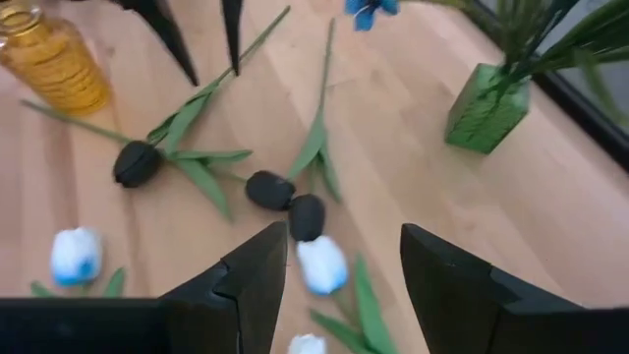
### Point to a green vase. Not visible? Then just say 'n/a'.
column 483, row 117

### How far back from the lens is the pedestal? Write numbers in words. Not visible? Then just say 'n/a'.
n/a

